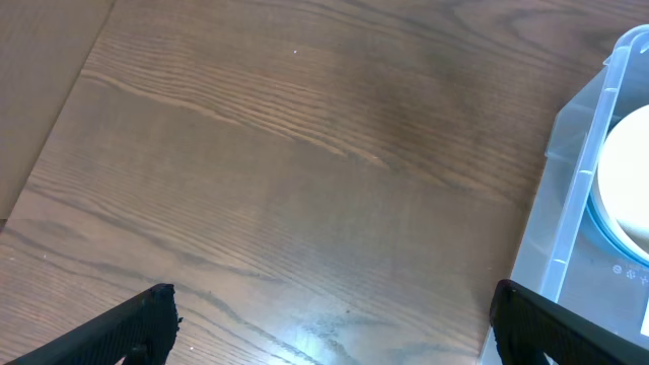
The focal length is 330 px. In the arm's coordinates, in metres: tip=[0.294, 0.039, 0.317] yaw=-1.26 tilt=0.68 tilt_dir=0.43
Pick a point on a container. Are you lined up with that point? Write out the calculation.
Container: at (589, 290)
Where the gripper would land if lowered vertically: (350, 266)
Gap right in the image ≈ 0.276 m
Gap up in the image ≈ -0.023 m
Image right, in the arm's axes = (cos(yaw), sin(yaw)) = (cos(-1.26), sin(-1.26)) = (0.306, -0.952)
Image up, in the arm's axes = (-sin(yaw), cos(yaw)) = (0.952, 0.306)
Move = gap right × image right + gap up × image up = 0.276 × (0.306, -0.952) + (-0.023) × (0.952, 0.306) = (0.063, -0.270) m
Target = tip + move = (0.294, 0.039) + (0.063, -0.270) = (0.357, -0.231) m
Length of the move = √(0.063² + (-0.270)²) = 0.277 m
Lined up (within 0.02 m)? 0.277 ≥ 0.02, so no
